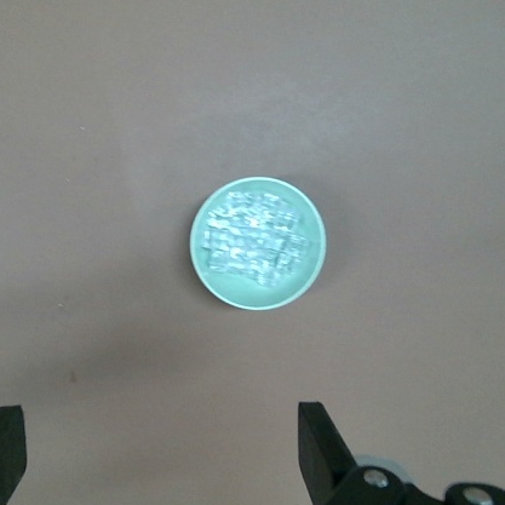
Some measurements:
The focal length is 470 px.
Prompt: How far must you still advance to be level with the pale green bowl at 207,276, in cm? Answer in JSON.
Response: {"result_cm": 33}

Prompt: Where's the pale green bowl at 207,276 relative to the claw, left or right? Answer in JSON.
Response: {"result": "right"}

